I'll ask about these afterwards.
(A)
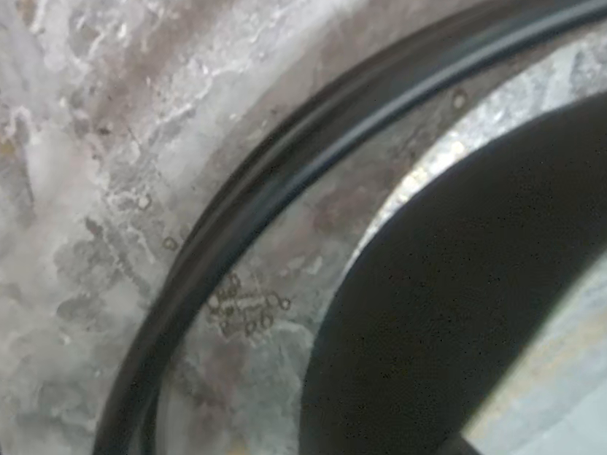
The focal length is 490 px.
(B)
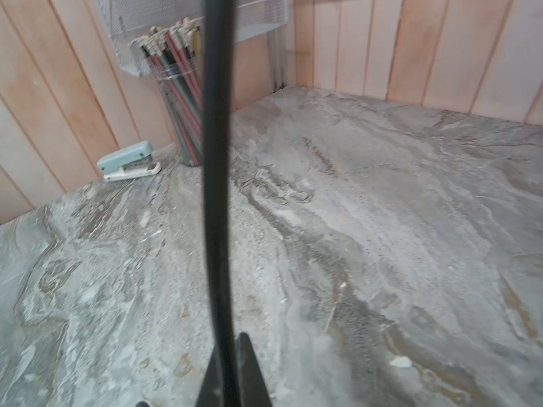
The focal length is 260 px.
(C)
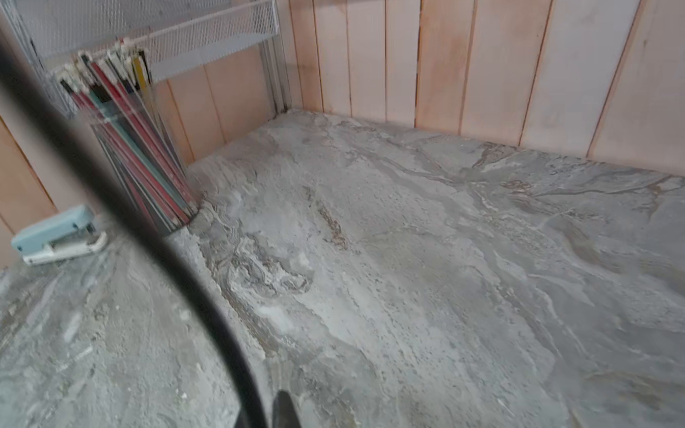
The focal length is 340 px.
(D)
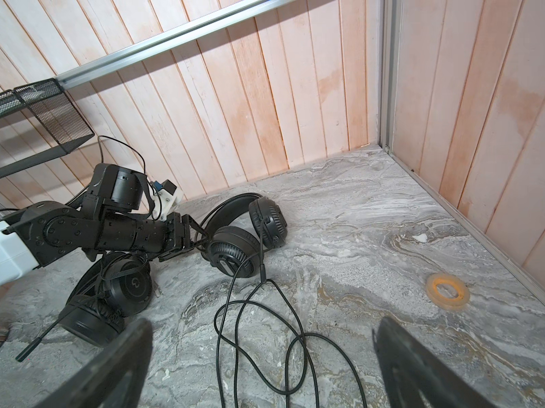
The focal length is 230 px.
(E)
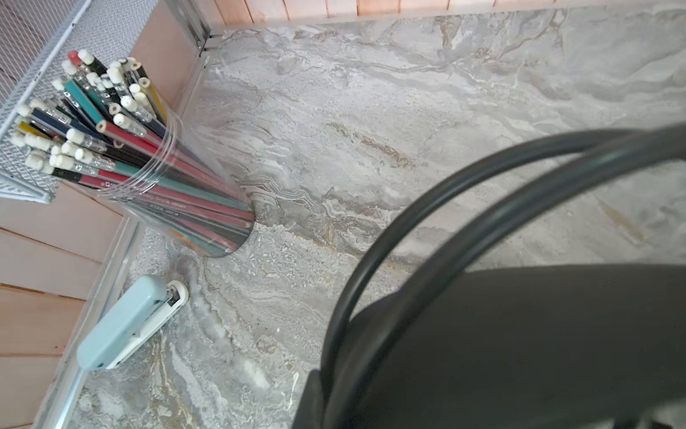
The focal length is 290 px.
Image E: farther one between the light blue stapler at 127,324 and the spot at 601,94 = spot at 601,94
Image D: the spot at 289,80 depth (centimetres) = 58.1
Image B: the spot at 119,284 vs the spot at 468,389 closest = spot at 468,389
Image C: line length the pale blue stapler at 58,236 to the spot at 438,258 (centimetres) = 39.7
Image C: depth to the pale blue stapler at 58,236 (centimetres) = 32.8
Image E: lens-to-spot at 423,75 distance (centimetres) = 38.2
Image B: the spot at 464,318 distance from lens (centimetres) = 21.3
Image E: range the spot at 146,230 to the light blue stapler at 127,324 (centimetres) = 12.7
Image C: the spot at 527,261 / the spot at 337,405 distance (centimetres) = 18.0
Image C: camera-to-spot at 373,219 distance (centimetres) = 35.7
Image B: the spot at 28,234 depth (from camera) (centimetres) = 33.8
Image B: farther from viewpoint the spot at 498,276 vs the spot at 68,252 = spot at 68,252
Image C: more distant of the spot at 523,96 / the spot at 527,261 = spot at 523,96
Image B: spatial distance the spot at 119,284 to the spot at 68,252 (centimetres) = 11.3
